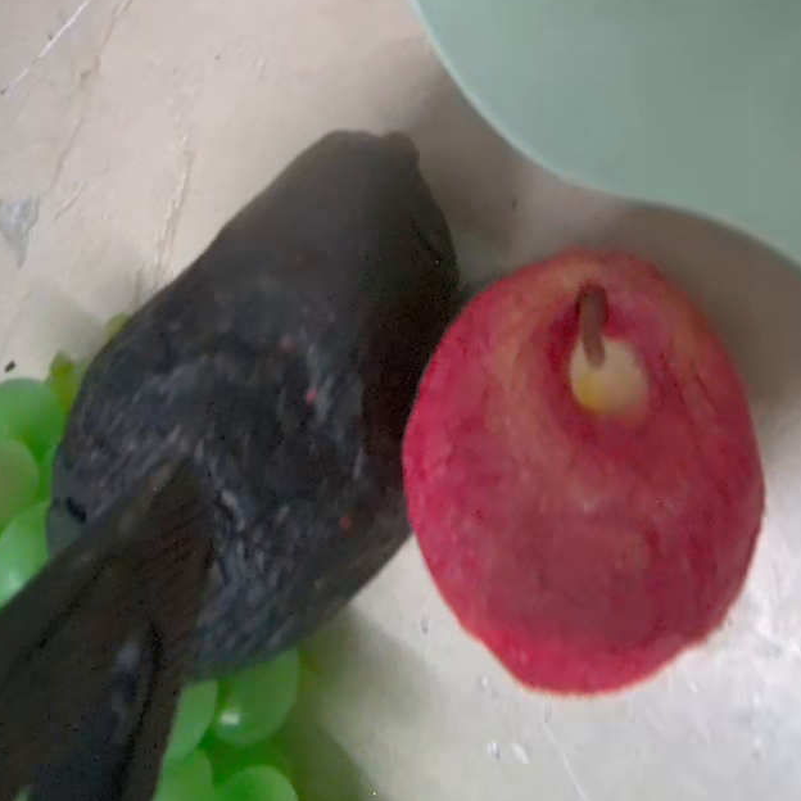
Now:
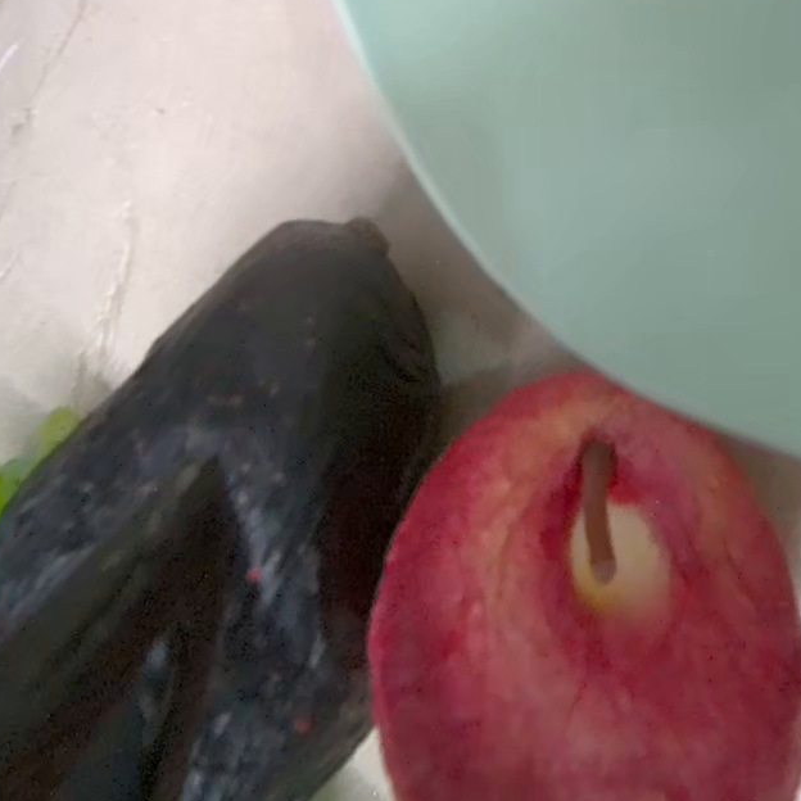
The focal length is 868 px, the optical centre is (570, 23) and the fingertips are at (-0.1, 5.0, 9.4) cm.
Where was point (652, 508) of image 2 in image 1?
[635, 341]
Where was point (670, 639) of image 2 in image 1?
[647, 428]
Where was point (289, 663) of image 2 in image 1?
[337, 470]
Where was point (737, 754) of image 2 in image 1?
[697, 510]
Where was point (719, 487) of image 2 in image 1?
[689, 329]
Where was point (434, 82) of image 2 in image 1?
out of view
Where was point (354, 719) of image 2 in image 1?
[388, 528]
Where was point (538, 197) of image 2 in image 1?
[528, 63]
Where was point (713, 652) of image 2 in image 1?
[681, 439]
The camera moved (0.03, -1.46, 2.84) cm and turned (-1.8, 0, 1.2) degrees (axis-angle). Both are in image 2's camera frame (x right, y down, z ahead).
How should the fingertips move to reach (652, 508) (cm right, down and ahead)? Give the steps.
In image 1: (635, 341)
Lens distortion: small
With the camera's turn undone = (635, 341) rotated by (1.8, 0, -1.2) degrees = (641, 309)
Shift in y = 309 - 508 = -199 px
Pixels from centre = 309 - 23 = 286 px
Depth = (focal length * move down - pixels from centre * move ahead) / shift = (868 * (-1.46) - 286 * 2.84) / (-199) = (-1267.28 - 812.24) / (-199) = -2079.52 / (-199) = 10.4 cm
Right of the camera: about 1.0 cm
Down from the camera: about 5.4 cm
Offset = (right, down, depth) - fingertips = (1.0, 5.4, 10.4) - (-0.1, 5.0, 9.4) = (1.1, 0.4, 1.0) cm
Between the fingers? maybe
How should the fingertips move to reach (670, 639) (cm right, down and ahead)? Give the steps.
In image 1: (647, 428)
Lens distortion: small
With the camera's turn undone = (647, 428) rotated by (1.8, 0, -1.2) degrees = (654, 394)
Shift in y = 394 - 639 = -245 px
Pixels from centre = 394 - 23 = 371 px
Depth = (focal length * move down - pixels from centre * move ahead) / shift = (868 * (-1.46) - 371 * 2.84) / (-245) = (-1267.28 - 1053.64) / (-245) = -2320.92 / (-245) = 9.5 cm
Right of the camera: about 1.1 cm
Down from the camera: about 6.3 cm
Offset = (right, down, depth) - fingertips = (1.1, 6.3, 9.5) - (-0.1, 5.0, 9.4) = (1.2, 1.3, 0.1) cm
Between the fingers? maybe
